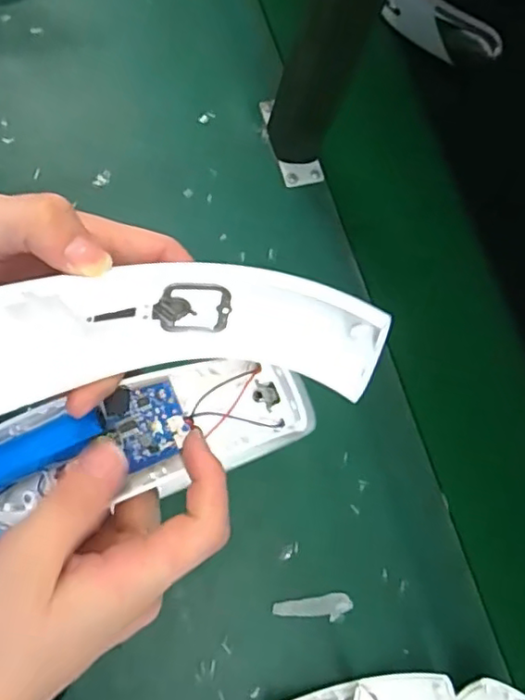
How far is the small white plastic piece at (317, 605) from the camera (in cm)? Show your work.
Edge pixels: (274, 615), (353, 602)
True size ≈ 6.5 cm
Apparent size = √((353 − 274)² + (615 − 602)²) = 80 px
Focal length ≈ 610 px
Distance = focal length × true size / apparent size = 610 × 6.5 / 80 = 49.6 cm
